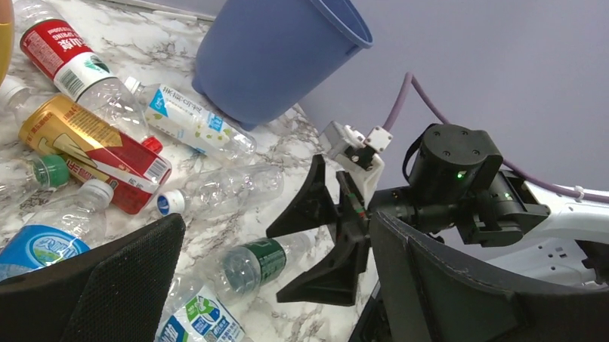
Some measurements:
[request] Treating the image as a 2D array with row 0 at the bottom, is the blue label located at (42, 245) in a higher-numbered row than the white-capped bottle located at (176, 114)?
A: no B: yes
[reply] A
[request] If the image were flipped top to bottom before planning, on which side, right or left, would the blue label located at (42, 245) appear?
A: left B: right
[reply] A
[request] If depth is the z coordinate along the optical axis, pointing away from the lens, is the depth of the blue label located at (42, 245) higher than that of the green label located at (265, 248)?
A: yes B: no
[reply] B
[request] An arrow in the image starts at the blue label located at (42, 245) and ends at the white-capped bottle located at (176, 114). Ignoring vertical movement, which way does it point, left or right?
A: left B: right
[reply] B
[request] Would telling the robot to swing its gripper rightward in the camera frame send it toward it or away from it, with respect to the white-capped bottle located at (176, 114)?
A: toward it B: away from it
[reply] B
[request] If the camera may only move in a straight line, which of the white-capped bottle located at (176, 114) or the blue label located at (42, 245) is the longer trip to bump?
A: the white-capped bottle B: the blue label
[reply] A
